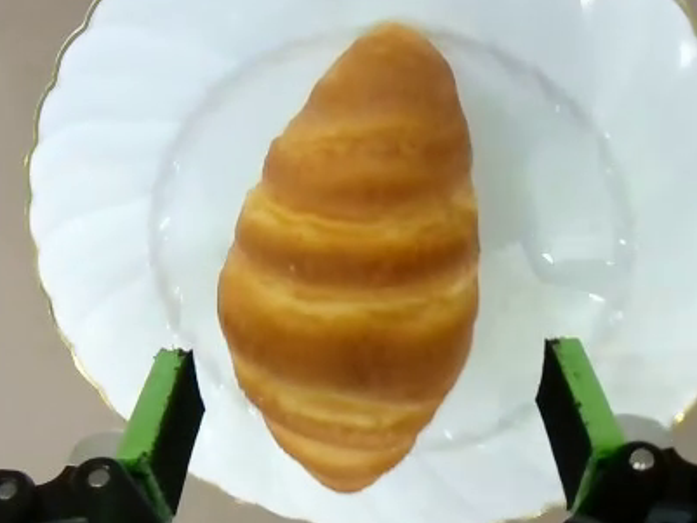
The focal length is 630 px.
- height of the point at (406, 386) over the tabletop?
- 4.8 cm
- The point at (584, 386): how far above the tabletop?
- 7.0 cm
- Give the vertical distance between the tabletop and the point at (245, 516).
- 0.0 cm
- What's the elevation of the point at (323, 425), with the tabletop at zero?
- 4.7 cm
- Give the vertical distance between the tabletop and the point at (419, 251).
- 3.8 cm
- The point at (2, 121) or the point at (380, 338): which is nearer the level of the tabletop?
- The point at (2, 121)
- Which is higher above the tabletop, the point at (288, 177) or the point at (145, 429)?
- The point at (145, 429)
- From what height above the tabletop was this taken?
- 16.4 cm
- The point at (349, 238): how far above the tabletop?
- 3.8 cm
